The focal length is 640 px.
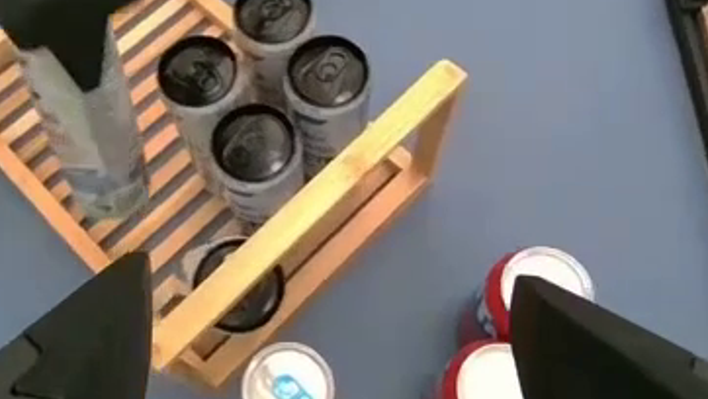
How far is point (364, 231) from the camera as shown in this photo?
0.51 meters

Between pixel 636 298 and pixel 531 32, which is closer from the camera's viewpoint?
pixel 636 298

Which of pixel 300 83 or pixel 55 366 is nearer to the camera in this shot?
pixel 55 366

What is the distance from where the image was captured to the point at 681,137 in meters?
0.57

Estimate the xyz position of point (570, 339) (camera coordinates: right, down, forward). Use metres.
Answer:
(0.030, 0.020, 0.092)

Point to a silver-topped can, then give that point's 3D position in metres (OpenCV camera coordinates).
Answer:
(286, 390), at (-0.038, 0.106, 0.349)

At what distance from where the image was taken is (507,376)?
36.8cm

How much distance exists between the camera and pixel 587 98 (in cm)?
58.3

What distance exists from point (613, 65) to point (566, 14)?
6.7 cm

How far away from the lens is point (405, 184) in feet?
1.73

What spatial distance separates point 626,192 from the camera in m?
0.55

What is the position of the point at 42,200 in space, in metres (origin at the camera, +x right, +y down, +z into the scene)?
(-0.266, 0.001, 0.513)

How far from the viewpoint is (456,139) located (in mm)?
564

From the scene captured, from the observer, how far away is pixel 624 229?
53.6 centimetres

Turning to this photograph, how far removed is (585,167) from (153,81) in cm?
39.5

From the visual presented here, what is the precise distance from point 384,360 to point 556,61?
0.32m

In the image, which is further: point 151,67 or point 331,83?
point 151,67

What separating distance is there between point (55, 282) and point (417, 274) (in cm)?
29.7
